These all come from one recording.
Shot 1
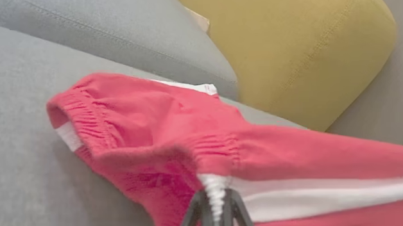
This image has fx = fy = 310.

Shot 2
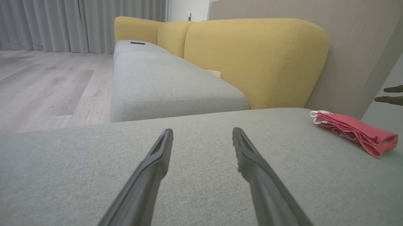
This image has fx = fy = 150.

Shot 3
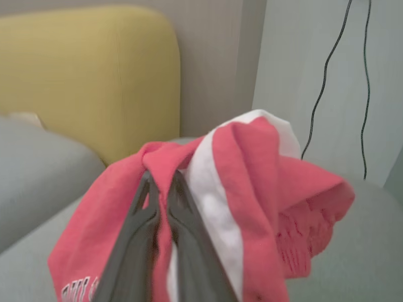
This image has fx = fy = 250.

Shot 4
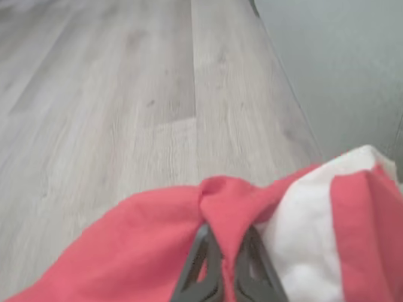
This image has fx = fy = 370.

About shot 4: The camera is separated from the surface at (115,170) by 102 centimetres.
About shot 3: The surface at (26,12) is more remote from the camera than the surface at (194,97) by 20 centimetres.
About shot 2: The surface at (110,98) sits 125 centimetres from the camera.
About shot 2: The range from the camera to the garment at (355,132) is 33 centimetres.
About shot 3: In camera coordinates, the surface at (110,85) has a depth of 60 centimetres.
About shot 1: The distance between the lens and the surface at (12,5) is 52 centimetres.
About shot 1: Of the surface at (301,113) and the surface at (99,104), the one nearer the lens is the surface at (99,104).
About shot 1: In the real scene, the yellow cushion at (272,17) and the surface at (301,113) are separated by 26 centimetres, point to point.
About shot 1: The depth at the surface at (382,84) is 90 centimetres.
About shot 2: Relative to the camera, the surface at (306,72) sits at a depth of 67 centimetres.
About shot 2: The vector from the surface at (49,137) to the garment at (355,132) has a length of 59 centimetres.
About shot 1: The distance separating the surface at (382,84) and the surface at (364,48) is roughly 17 centimetres.
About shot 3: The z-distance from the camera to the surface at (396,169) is 90 centimetres.
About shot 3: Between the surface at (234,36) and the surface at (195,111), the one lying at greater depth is the surface at (195,111).
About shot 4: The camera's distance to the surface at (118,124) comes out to 121 centimetres.
